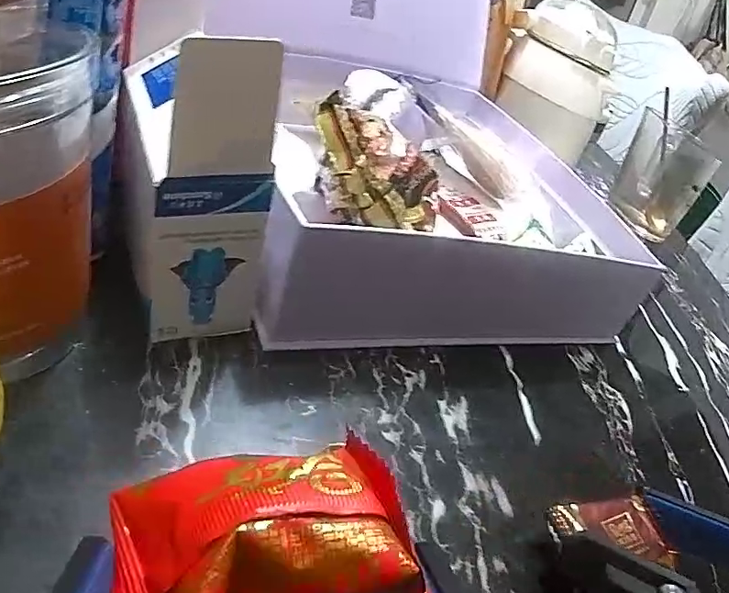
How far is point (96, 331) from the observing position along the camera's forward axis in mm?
198

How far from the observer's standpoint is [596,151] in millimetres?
688

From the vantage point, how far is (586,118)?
1.456ft

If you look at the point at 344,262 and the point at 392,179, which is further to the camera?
the point at 392,179

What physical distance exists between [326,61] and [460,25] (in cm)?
11.9

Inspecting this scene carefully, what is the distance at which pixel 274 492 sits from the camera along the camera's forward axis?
99 mm

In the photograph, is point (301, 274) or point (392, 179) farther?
point (392, 179)

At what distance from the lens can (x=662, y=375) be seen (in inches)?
12.55

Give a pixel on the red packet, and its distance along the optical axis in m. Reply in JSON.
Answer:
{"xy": [266, 562], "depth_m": 0.089}

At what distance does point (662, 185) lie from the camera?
1.521 ft

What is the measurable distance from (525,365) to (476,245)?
0.259ft

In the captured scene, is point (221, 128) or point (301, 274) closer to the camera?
point (221, 128)

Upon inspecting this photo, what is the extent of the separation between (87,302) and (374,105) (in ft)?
0.67

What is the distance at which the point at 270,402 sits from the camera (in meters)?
0.20

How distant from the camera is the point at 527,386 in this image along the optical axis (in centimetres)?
25.9

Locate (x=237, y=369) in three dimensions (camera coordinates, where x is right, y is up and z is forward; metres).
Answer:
(-0.048, -0.027, 0.207)

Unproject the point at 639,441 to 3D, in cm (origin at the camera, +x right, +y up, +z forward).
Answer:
(14.5, -6.7, 26.0)

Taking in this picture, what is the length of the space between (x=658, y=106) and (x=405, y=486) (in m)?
0.72
